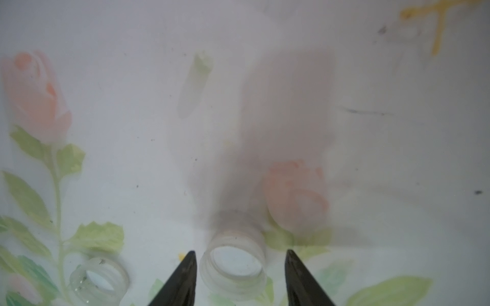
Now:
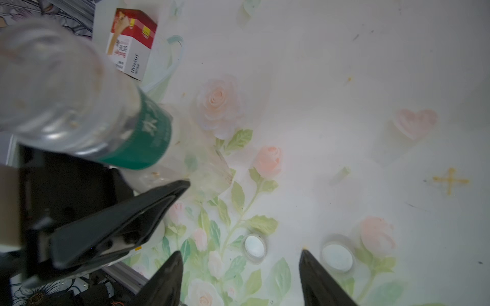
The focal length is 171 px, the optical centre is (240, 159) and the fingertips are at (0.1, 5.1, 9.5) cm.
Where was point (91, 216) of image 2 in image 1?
out of view
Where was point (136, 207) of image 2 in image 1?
out of view
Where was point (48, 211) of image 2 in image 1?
out of view
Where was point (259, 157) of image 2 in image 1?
[12, 97]
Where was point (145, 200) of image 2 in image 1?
out of view
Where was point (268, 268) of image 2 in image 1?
[144, 300]
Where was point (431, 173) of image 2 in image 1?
[394, 4]
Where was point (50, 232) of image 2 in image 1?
out of view
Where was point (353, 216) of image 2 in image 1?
[245, 173]
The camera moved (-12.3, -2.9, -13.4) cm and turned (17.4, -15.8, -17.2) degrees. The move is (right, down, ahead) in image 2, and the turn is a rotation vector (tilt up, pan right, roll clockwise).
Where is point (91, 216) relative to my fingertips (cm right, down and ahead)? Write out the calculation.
In image 1: out of view, so can't triangulate
Depth by eye ~ 10.3 cm
Right of the camera ~ -9.0 cm
Down from the camera ~ 3.2 cm
Offset = (right, down, depth) - fingertips = (-9.0, 3.2, 10.3) - (0.1, 5.1, 9.5) = (-9.1, -1.9, 0.8) cm
Would the fingertips close on that exact spot? no
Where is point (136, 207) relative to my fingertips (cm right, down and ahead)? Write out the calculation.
In image 1: out of view, so can't triangulate
Depth by eye ~ 10.8 cm
Right of the camera ~ -6.5 cm
Down from the camera ~ 2.8 cm
Offset = (right, down, depth) - fingertips = (-6.5, 2.8, 10.8) - (0.1, 5.1, 9.5) = (-6.6, -2.3, 1.3) cm
Would the fingertips close on that exact spot? no
